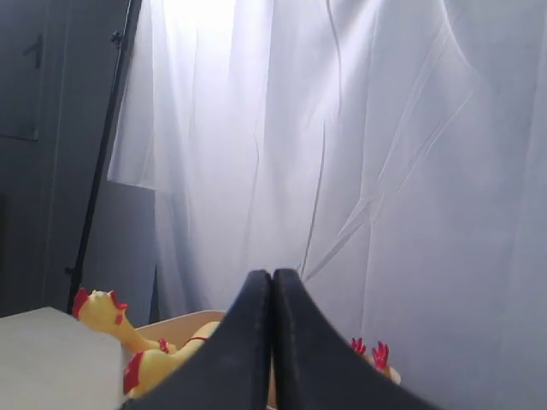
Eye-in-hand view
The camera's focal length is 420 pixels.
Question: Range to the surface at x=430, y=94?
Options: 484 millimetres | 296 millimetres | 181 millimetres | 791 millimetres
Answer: 791 millimetres

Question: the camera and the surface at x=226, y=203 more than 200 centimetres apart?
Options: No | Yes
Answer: No

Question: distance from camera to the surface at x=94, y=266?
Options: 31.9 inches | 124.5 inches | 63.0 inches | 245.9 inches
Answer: 63.0 inches

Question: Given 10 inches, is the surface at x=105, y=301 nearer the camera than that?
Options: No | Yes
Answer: No

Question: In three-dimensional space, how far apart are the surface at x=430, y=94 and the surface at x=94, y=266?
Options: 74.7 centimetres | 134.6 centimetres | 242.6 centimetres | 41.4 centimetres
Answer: 134.6 centimetres

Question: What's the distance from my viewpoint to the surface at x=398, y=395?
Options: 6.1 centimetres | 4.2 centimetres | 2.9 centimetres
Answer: 6.1 centimetres

